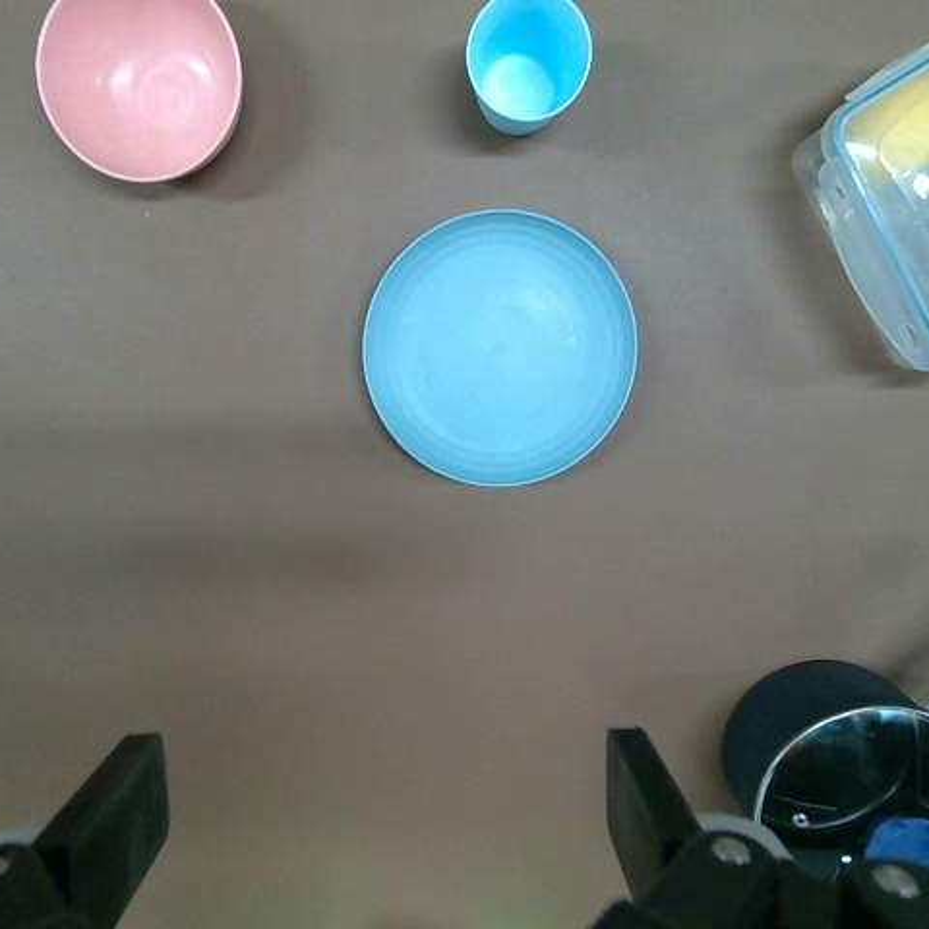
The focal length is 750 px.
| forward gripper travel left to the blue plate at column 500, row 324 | 41 cm |
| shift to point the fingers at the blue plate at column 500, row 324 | 6 cm right / 12 cm up |
